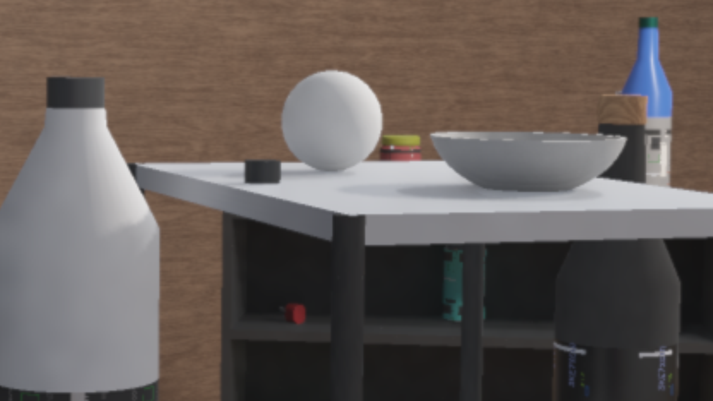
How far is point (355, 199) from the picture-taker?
0.853 metres

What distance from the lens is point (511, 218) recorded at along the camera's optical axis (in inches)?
31.60

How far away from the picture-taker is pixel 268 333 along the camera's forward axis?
9.312ft

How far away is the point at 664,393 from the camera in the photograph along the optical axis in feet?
3.712

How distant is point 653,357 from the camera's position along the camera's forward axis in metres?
1.124

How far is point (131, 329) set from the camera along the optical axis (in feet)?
3.033

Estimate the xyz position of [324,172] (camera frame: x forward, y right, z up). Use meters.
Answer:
(1.040, -0.018, 0.016)

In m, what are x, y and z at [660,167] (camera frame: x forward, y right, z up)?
(2.818, 0.459, 0.051)

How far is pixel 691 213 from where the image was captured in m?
0.836

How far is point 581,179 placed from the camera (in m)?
0.915

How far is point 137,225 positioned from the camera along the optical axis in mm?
927

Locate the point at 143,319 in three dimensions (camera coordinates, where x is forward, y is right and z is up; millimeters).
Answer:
(931, -108, -60)
